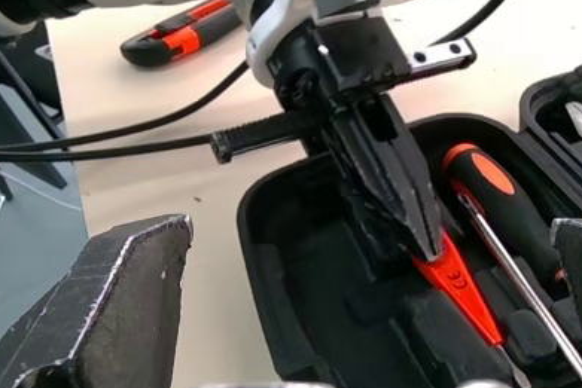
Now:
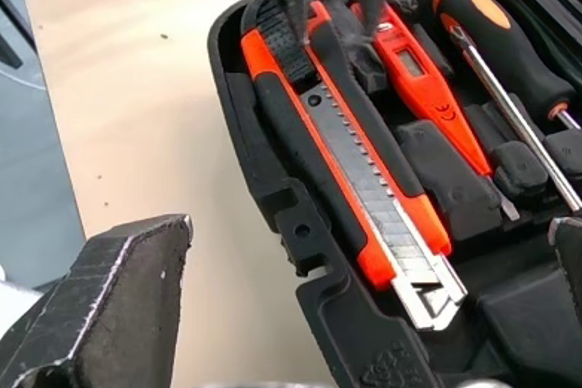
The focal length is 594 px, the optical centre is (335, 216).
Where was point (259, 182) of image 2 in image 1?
[284, 358]
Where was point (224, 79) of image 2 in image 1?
[251, 251]
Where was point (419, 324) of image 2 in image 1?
out of view
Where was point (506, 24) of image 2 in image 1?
[510, 189]
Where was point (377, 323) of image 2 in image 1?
out of view
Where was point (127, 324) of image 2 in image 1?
on the gripper
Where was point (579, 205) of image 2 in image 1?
out of view
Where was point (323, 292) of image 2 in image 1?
out of view
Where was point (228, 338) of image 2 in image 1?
out of view
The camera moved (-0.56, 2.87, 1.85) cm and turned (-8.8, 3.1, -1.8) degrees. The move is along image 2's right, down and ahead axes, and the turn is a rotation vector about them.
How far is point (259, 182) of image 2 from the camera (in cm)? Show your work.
Match in image 1: (284, 358)
Lens distortion: small
Corrected for the turn = (284, 358) rotated by (8.8, -3.1, 1.8) degrees = (250, 263)
Parallax in y = 263 - 182 = 81 px
Pixels from centre = 263 - 216 = 47 px
Depth = (focal length * move down - pixels from centre * move ahead) / parallax = (594 * 2.87 - 47 * 1.85) / 81 = (1704.78 - 86.95) / 81 = 1617.83 / 81 = 20.0 cm
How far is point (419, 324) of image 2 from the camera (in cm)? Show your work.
Match in image 1: out of view, so can't triangulate
Depth by eye ~ 16.9 cm
